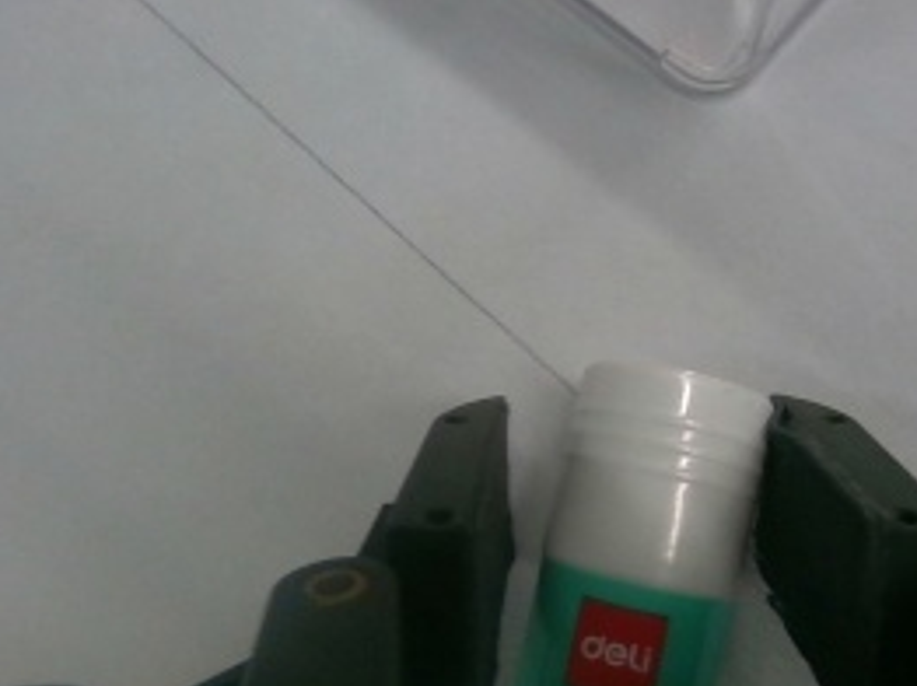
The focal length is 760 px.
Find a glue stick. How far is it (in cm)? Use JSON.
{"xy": [642, 589], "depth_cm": 8.7}
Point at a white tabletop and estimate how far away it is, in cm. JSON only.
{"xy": [92, 260], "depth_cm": 12.3}
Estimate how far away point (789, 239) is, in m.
0.118
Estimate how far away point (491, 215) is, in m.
0.121
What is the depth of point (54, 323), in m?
0.122
